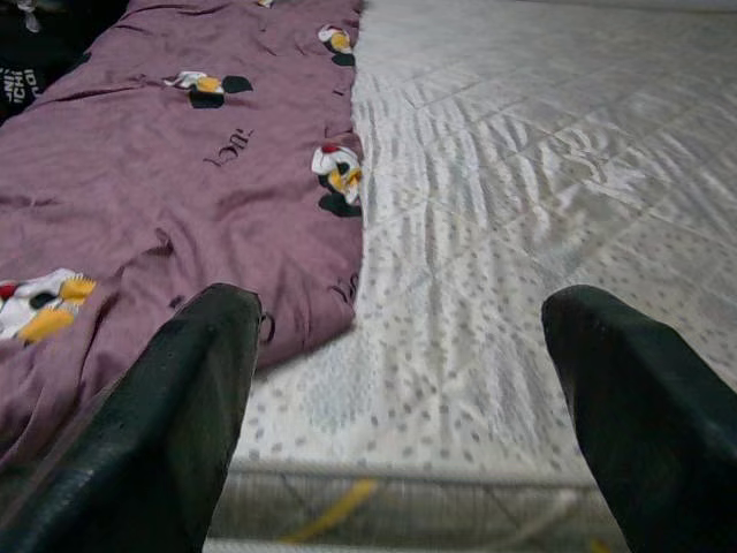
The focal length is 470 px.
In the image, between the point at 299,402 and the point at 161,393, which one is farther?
the point at 299,402

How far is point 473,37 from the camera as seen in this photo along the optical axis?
1064mm

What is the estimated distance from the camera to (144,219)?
1.619 feet

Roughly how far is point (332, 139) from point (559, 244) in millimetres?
322

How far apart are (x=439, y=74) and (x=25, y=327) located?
777mm

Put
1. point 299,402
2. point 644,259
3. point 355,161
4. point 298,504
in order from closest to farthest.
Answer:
point 298,504, point 299,402, point 644,259, point 355,161

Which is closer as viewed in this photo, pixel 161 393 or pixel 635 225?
pixel 161 393

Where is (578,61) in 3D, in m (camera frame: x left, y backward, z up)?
(-0.442, -0.985, 0.445)

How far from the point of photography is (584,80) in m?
0.912

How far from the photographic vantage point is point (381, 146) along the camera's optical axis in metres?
0.681

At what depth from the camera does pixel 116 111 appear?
0.695 metres

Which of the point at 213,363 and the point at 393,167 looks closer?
the point at 213,363

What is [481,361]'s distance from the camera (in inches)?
16.47

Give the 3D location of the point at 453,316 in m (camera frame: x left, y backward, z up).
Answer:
(-0.082, -0.455, -0.042)

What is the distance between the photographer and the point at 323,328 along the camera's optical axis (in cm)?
41.0

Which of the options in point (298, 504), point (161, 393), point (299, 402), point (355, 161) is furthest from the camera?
point (355, 161)

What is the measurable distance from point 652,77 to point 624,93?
131mm

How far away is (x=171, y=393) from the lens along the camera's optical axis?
0.062m

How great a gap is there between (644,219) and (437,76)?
476 millimetres

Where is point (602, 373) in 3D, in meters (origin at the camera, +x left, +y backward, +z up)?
(-0.040, -0.080, -0.017)

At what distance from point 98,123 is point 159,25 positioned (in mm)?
380

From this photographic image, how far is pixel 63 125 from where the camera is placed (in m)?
0.660

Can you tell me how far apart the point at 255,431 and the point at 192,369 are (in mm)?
320
